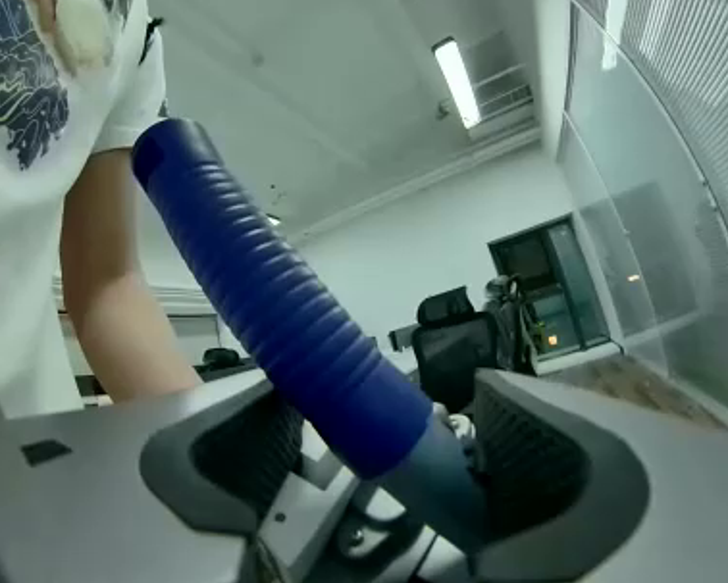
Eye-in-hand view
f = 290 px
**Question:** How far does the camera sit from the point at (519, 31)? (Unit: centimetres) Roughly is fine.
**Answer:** 187

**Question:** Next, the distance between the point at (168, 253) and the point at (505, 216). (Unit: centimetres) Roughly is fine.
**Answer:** 524

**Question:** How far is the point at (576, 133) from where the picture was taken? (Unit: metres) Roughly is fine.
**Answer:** 1.97

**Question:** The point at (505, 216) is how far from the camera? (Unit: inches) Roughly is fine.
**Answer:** 147

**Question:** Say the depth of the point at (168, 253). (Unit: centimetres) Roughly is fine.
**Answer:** 421

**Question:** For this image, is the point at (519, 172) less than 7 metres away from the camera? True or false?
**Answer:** true

